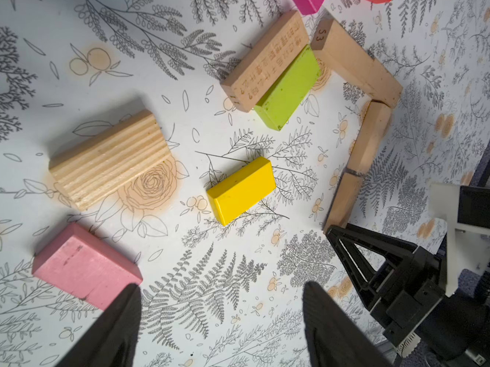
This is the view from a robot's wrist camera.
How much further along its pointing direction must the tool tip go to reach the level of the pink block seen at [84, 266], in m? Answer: roughly 0.041 m
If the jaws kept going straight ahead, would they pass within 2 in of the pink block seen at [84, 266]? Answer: no
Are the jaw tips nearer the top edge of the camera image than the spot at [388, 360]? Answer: yes
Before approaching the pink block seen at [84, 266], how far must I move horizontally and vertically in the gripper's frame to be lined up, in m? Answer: 0.080 m left and 0.035 m down
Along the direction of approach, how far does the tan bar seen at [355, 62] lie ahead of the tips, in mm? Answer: roughly 175 mm
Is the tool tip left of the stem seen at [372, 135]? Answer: yes
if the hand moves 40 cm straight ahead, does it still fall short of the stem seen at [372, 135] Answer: no
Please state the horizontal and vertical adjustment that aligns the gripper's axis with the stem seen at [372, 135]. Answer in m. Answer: 0.171 m right and 0.020 m down
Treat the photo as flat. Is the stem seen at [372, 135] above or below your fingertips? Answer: above
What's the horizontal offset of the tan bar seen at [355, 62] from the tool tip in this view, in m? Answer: 0.124 m right
